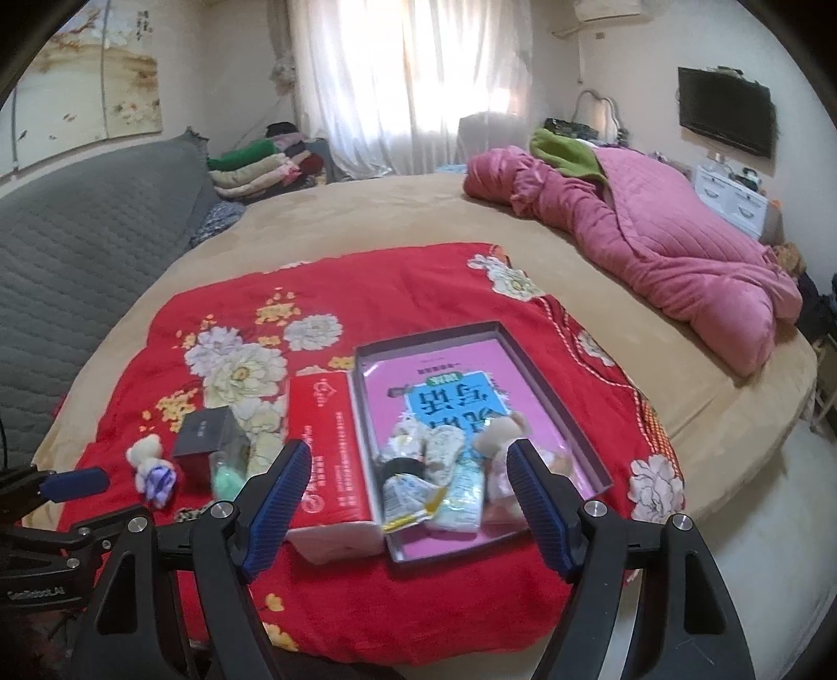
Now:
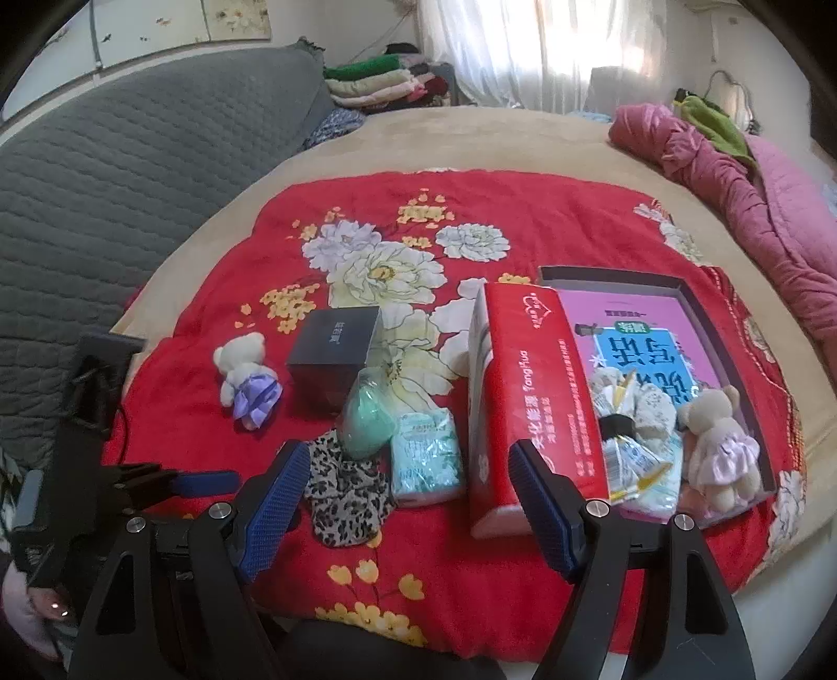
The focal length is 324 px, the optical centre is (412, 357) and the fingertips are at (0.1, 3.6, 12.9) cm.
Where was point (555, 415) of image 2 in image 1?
[326, 467]
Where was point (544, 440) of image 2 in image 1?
[316, 485]
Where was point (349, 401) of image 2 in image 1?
[213, 479]
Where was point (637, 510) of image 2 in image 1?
[441, 529]
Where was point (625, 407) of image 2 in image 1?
[408, 451]
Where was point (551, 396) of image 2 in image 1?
[324, 454]
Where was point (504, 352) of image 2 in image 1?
[292, 429]
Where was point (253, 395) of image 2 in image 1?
[156, 481]
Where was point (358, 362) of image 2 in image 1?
[213, 449]
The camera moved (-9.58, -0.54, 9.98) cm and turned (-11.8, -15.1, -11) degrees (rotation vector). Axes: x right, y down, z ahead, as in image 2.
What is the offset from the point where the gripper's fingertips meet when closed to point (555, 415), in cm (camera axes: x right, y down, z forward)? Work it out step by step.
Same point in image 1: (326, 467)
Lens distortion: too large to triangulate
Depth ≈ 17.2 cm
Right of the camera ≈ 8.2 cm
Down from the camera ≈ 3.3 cm
From the fingertips = (right, down, depth) − fingertips = (8.2, 3.3, 17.2) − (0.1, 3.6, 12.9) = (8.1, -0.3, 4.3) cm
Between the fingers? no
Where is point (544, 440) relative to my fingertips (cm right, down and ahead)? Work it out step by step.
Same point in image 1: (316, 485)
Lens distortion: too large to triangulate
Depth ≈ 16.3 cm
Right of the camera ≈ 7.2 cm
Down from the camera ≈ 4.5 cm
From the fingertips = (right, down, depth) − fingertips = (7.2, 4.5, 16.3) − (0.1, 3.6, 12.9) = (7.1, 0.9, 3.4) cm
Between the fingers? no
